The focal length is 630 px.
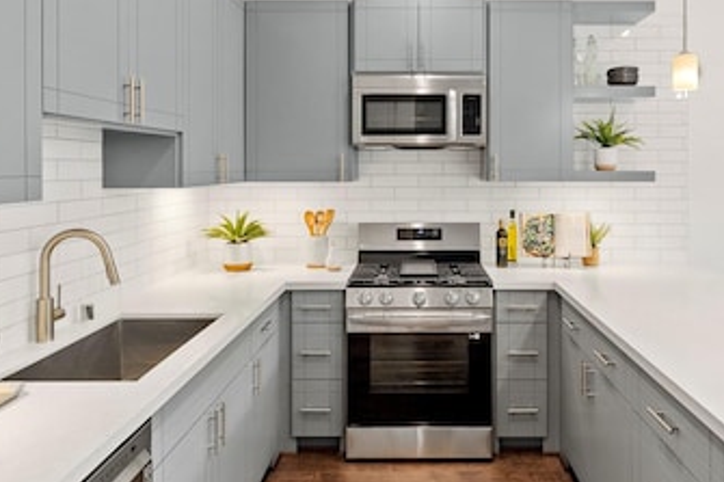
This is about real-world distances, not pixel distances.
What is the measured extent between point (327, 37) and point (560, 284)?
5.92 ft

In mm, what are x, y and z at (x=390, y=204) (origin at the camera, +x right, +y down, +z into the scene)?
(181, -230, 3710)

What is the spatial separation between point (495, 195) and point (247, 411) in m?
1.83

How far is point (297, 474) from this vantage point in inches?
126

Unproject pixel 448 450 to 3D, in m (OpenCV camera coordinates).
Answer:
(0.44, 1.02, 3.21)

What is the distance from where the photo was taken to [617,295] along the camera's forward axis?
274 centimetres

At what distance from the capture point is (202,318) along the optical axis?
257 cm

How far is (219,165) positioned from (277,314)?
79 centimetres

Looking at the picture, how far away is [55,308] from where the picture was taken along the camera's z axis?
230 centimetres

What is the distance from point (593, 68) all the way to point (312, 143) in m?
1.67

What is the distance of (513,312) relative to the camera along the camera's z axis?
10.4 feet

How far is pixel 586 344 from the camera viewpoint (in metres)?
2.61

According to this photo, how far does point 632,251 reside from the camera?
3.59 m

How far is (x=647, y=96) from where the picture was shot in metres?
3.19

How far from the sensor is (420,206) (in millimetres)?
3691

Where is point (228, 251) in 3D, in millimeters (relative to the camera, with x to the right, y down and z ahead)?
(-751, 42, 3716)

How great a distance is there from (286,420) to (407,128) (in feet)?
5.33

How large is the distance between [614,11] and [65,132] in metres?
2.73
